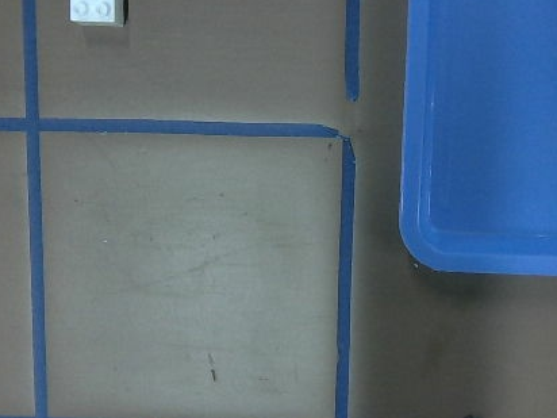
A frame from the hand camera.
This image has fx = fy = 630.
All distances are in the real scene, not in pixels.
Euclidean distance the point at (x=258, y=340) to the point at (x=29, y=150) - 22.9 centimetres
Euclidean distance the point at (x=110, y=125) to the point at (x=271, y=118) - 12.2 centimetres
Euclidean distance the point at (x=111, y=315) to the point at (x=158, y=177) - 11.6 centimetres
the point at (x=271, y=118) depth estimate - 47.6 centimetres
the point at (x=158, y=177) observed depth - 49.1 centimetres
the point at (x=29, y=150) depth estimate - 49.9 centimetres
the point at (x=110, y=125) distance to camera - 49.0 centimetres
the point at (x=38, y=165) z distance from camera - 50.0 centimetres
